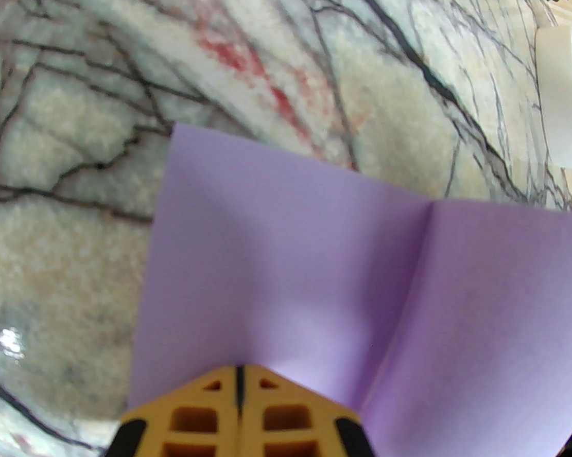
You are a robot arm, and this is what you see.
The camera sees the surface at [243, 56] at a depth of 74 millimetres.
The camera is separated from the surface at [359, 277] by 100 millimetres.
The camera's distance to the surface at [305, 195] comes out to 88 millimetres.
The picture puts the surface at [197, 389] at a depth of 75 millimetres.
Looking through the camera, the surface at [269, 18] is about 74 millimetres away.
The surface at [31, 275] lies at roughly 61 millimetres from the camera.
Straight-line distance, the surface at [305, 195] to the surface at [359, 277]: 31 millimetres.
